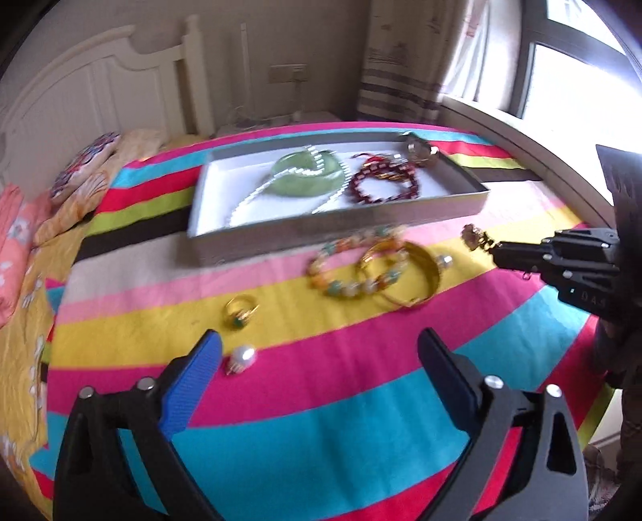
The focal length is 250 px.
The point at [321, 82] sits 897 mm from the camera.
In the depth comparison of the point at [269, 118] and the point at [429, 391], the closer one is the point at [429, 391].
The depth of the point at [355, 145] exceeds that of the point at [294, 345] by 170 mm.
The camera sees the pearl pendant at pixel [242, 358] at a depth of 127 mm.
